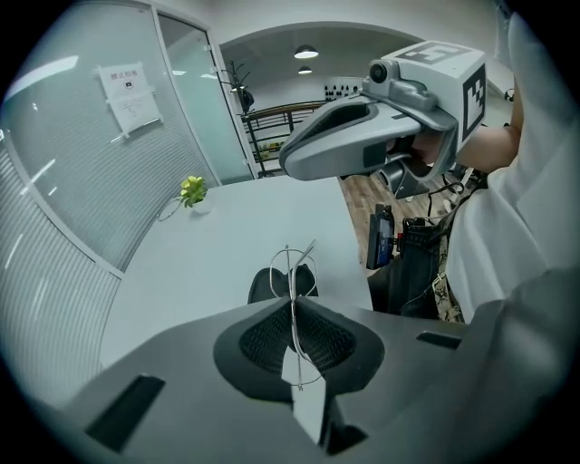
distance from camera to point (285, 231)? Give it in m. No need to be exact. About 0.39 m
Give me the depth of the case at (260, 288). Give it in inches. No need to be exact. About 11 in
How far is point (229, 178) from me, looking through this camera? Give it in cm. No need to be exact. About 174 cm
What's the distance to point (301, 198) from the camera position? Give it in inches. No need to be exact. About 19 in
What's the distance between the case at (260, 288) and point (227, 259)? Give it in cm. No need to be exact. About 15 cm
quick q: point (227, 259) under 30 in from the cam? Yes
